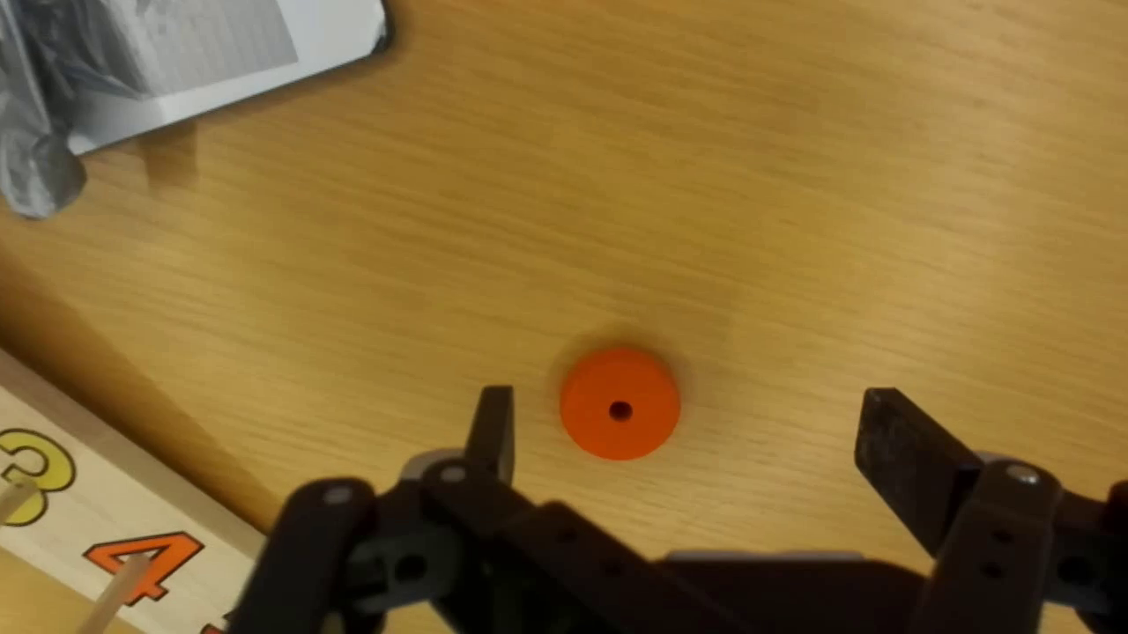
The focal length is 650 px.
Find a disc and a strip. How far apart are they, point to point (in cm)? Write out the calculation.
Disc: pixel (620, 387), depth ≈ 19.8 cm
Strip: pixel (97, 494), depth ≈ 20.3 cm
Gap across the image ≈ 16.8 cm
Depth gap = 20.3 − 19.8 = 0.5 cm
Distance = √(gap across the image² + depth gap²) = √(16.8² + 0.5²) = 16.8 cm
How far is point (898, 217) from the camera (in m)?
0.187
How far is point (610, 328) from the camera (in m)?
0.201
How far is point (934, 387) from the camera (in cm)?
20.6
